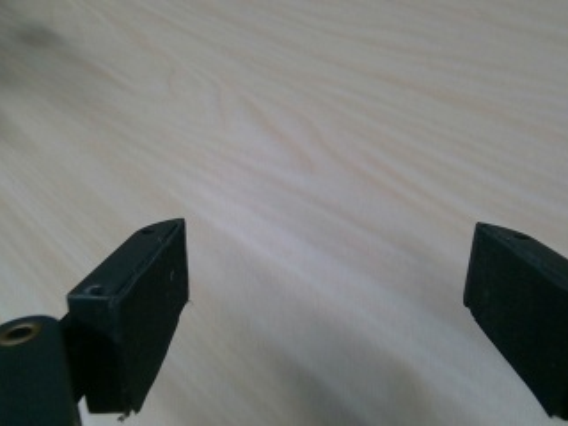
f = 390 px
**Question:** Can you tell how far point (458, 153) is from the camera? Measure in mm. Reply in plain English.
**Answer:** Approximately 183 mm.

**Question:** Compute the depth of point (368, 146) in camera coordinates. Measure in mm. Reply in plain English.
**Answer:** 189 mm.

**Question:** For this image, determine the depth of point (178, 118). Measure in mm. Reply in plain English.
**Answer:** Estimated at 210 mm.

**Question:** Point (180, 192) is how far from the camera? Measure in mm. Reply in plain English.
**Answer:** 178 mm, roughly.

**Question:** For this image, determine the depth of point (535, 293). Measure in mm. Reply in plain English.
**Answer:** 75 mm, roughly.

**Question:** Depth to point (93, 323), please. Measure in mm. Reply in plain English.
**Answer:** About 61 mm.

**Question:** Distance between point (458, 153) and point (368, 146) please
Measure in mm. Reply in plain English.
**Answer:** Just about 43 mm.

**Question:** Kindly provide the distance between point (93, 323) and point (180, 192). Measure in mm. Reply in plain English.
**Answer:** About 121 mm.

